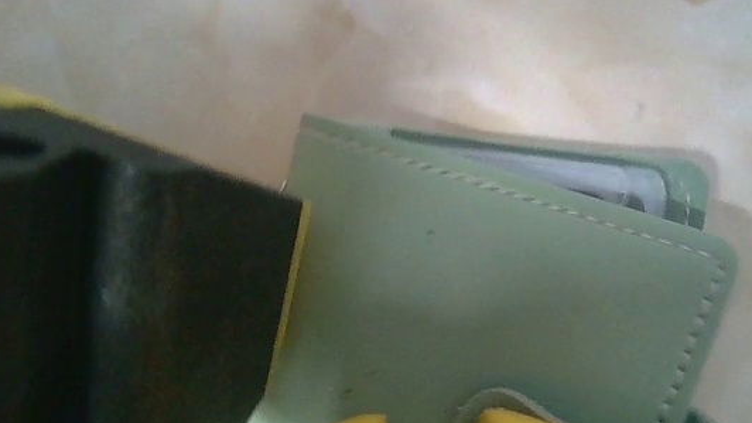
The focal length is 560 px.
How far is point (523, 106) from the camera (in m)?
0.10
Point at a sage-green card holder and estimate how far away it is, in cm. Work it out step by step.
Position in the image: (461, 275)
Edge pixels: (287, 333), (697, 376)
Apparent size = sqrt((697 - 287)^2 + (376 - 333)^2) = 412 px
Real size ≈ 6.6 cm
Distance from the camera = focal length * real size / apparent size = 560 * 6.6 / 412 = 9.0 cm
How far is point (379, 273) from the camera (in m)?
0.09
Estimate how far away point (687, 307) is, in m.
0.08
